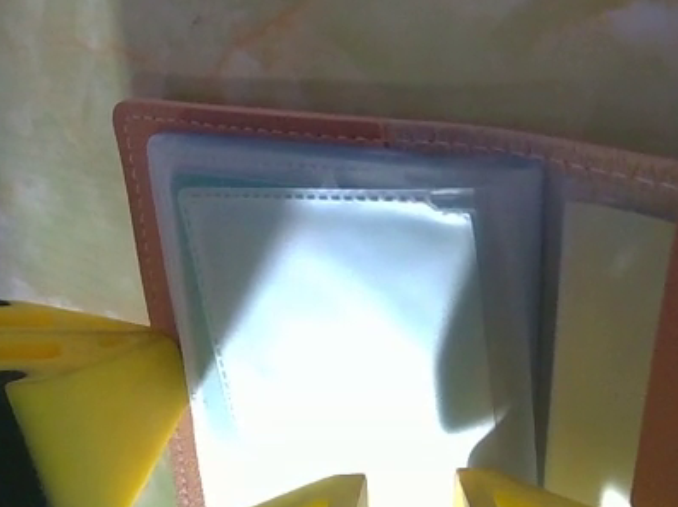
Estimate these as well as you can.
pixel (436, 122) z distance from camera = 0.09 m
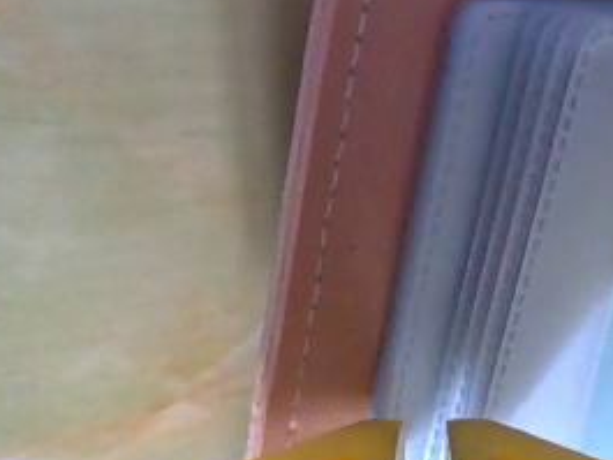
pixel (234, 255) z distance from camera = 0.09 m
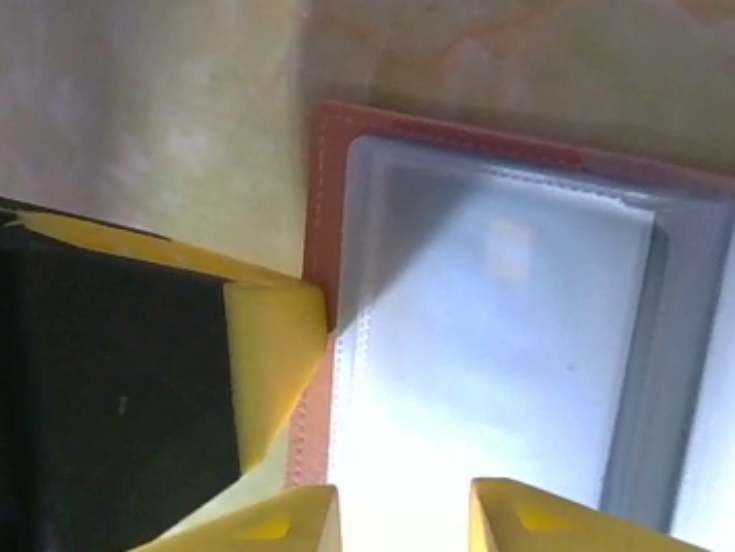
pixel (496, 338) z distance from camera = 0.14 m
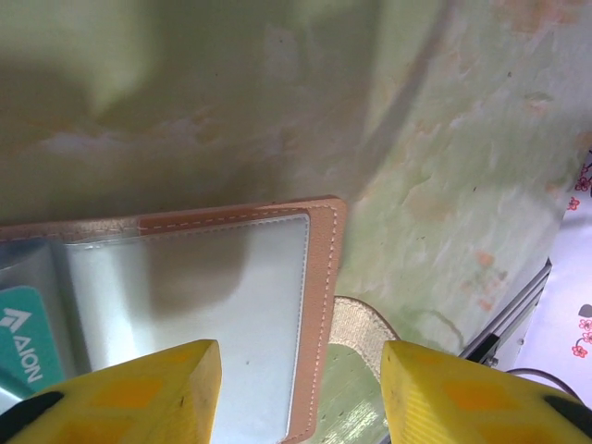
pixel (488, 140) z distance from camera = 0.23 m
